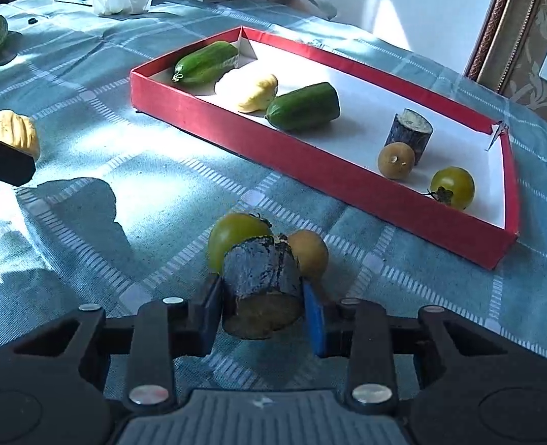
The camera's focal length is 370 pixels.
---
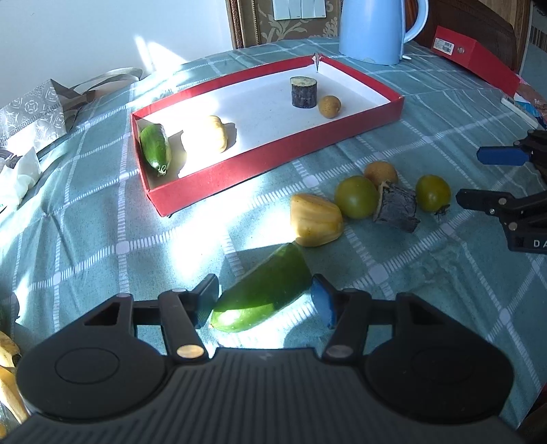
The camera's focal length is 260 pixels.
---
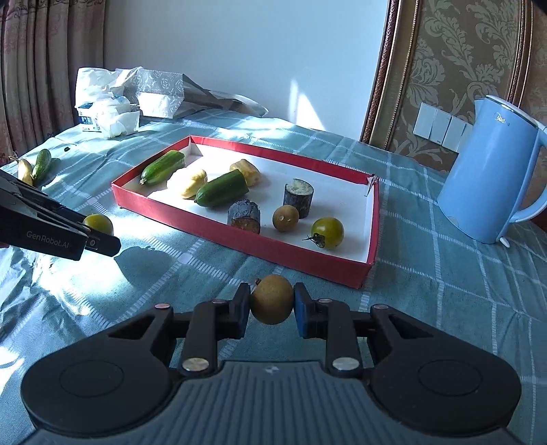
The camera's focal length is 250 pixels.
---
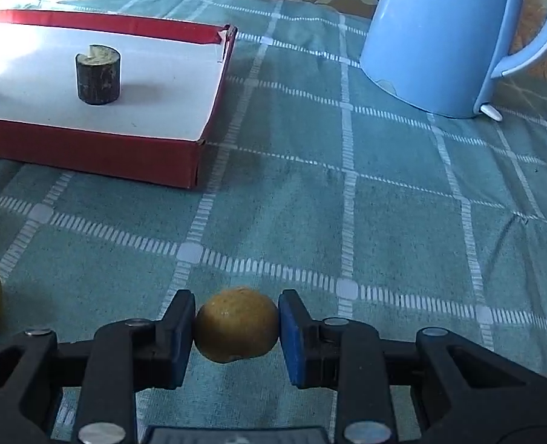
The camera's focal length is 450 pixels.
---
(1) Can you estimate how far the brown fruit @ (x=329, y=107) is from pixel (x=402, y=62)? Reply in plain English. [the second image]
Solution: Estimated: 0.396 m.
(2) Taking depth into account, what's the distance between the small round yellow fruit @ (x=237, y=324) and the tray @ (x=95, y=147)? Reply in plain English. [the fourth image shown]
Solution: Approximately 0.167 m.
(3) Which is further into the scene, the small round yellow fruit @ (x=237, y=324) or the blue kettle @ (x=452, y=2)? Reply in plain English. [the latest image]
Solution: The blue kettle is deeper.
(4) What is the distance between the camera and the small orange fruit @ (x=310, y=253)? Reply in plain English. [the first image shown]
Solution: About 0.193 m.
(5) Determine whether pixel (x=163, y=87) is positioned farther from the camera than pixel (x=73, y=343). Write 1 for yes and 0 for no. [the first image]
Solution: 1
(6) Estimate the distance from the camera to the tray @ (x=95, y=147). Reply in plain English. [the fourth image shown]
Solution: Close to 0.248 m.
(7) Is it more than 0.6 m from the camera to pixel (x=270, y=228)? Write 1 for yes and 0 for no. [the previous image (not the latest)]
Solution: 0
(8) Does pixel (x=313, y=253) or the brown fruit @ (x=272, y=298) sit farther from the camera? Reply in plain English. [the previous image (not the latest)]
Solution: Looks like pixel (x=313, y=253).
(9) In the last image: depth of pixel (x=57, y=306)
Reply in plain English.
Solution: About 0.200 m.
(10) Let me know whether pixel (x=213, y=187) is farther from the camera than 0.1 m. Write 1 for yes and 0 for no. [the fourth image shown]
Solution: 1
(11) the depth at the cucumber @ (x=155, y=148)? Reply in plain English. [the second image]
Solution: Close to 0.231 m.
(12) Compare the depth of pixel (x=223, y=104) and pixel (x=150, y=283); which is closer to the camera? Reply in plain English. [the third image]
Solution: It's pixel (x=150, y=283).
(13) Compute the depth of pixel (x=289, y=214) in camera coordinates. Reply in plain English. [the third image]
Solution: Around 0.276 m.
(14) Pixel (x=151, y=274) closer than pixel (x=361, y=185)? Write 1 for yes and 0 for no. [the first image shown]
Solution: 1
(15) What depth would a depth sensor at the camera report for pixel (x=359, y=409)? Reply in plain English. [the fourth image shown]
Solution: That's 0.066 m.
